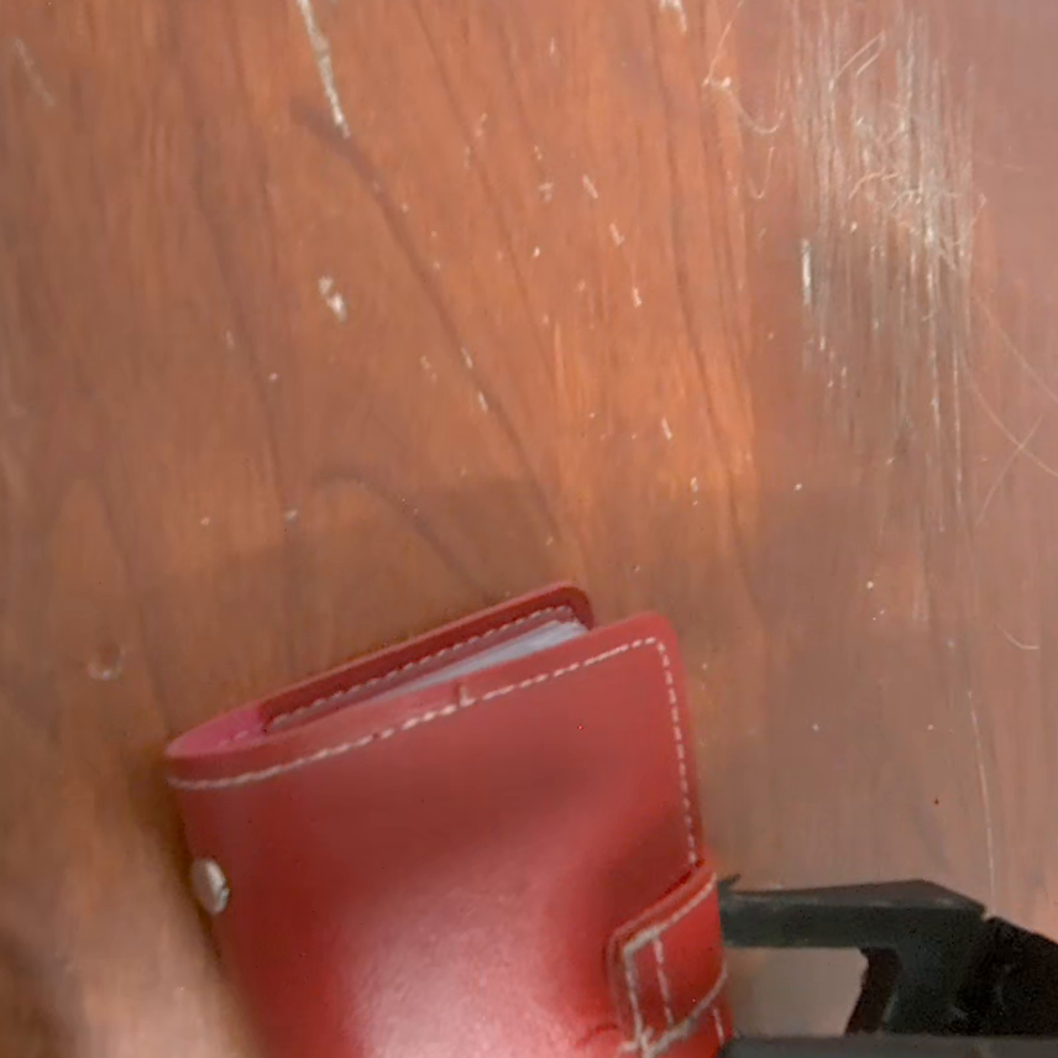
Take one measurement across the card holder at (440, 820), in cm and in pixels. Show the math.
Physical span ≈ 7.2 cm
Opposite edges: (254, 1042), (718, 930)
Span in the image = √((718 - 254)² + (1042 - 930)²) = 477 px
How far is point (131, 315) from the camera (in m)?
0.11
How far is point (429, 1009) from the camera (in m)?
0.11
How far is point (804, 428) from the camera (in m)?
0.22
